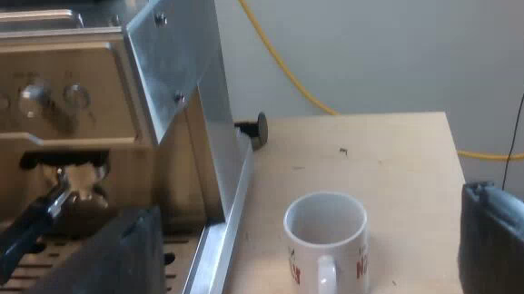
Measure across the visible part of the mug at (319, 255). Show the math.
Real size ~ 7.6 cm
Opposite edges: (289, 258), (367, 252)
Size in the image = sqrt((367 - 289)**2 + (258 - 252)**2) = 78 px
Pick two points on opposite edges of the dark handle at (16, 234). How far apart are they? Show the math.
Real size ~ 2.7 cm
Opposite edges: (7, 227), (32, 247)
Size in the image = sqrt((32 - 7)**2 + (247 - 227)**2) = 32 px
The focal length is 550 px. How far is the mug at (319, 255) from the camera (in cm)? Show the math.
Distance = focal length * real size / size in the image = 550 * 7.6 / 78 = 53.6 cm
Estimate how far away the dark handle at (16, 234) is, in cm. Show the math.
Distance = focal length * real size / size in the image = 550 * 2.7 / 32 = 46.4 cm
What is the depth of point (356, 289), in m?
0.546
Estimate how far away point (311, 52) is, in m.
1.364
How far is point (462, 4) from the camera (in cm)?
129.7
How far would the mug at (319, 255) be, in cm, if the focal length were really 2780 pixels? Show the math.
Distance = focal length * real size / size in the image = 2780 * 7.6 / 78 = 270.9 cm
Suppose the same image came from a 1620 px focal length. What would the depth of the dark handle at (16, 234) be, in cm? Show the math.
Distance = focal length * real size / size in the image = 1620 * 2.7 / 32 = 136.7 cm
